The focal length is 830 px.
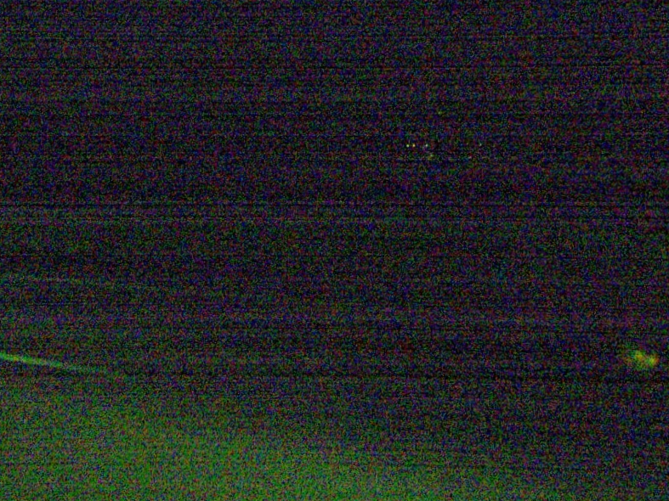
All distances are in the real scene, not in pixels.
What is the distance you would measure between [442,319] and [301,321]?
1.46 metres

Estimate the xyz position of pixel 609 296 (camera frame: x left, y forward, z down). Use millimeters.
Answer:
(-3281, 11036, 503)

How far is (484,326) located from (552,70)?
19.9 meters

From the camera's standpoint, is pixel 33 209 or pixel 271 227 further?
pixel 33 209

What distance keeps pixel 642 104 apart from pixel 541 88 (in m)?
4.00

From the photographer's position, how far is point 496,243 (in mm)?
12718

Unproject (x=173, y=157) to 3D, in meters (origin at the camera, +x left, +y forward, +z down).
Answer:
(13.48, 68.58, -7.45)

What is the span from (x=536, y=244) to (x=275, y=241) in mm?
4227

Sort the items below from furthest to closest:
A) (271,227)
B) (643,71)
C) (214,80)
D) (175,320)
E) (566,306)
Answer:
(214,80), (643,71), (271,227), (566,306), (175,320)

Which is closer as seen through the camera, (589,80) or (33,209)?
(33,209)

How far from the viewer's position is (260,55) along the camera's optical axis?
40989mm

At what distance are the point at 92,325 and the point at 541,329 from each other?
172 inches

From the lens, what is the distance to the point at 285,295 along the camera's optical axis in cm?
1036

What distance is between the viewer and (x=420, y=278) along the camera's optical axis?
1230 centimetres

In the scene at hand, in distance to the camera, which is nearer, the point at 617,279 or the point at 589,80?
the point at 617,279

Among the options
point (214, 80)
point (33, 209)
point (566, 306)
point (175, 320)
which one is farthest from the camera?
point (214, 80)

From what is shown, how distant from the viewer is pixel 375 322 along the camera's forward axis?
8.78 meters

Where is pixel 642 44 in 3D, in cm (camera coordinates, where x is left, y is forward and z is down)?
(-814, 2374, -539)

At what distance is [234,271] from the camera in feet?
41.3

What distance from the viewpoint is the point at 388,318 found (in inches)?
355

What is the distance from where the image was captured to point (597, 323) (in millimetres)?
9014

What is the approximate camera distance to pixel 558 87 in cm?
2690

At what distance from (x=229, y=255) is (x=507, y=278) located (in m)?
4.53
